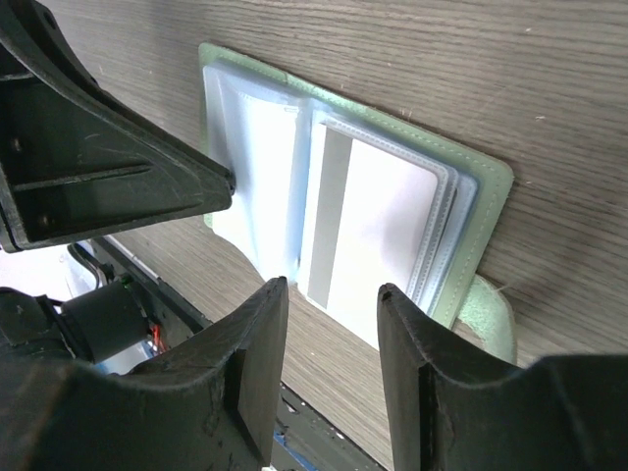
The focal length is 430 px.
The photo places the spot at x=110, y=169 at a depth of 179 millimeters.
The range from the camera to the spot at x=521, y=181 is 126 millimeters.
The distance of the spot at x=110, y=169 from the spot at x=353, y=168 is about 100 millimeters.
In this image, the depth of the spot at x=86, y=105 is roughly 166 millimeters.
